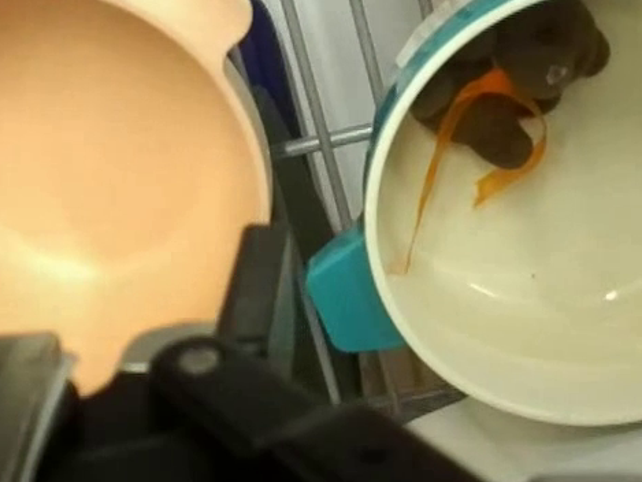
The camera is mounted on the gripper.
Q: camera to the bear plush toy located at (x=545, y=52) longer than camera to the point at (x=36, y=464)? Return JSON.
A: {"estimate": true}
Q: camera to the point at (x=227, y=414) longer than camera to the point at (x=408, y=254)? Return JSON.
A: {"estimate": false}
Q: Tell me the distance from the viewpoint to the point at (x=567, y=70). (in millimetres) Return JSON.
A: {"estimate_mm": 273}
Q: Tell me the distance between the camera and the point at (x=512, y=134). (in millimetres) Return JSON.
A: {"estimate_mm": 289}
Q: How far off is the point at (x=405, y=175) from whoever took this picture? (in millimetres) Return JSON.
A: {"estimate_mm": 289}
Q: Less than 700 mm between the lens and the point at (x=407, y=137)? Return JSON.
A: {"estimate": true}
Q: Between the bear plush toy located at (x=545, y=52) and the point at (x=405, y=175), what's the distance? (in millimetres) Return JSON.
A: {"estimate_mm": 53}
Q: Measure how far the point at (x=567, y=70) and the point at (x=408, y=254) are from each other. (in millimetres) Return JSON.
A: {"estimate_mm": 72}
